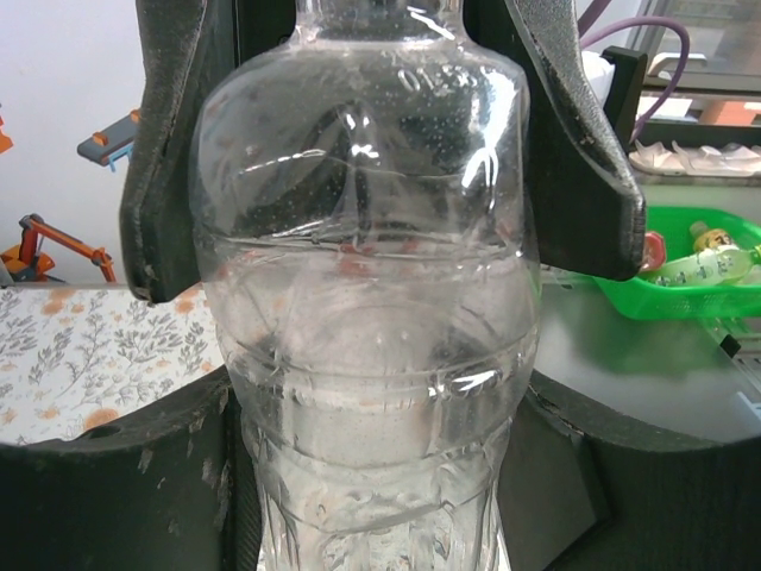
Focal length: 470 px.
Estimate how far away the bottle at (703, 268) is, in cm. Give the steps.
Actual size ≈ 5.7 cm
Endpoints: (702, 251), (705, 284)
Size in pixels = sqrt((705 - 702)^2 + (284 - 251)^2) = 33 px
Distance = focal length * actual size / size in pixels = 470 * 5.7 / 33 = 81.2 cm
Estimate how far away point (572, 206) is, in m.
0.080
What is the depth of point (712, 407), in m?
0.674
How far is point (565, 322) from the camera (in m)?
0.793
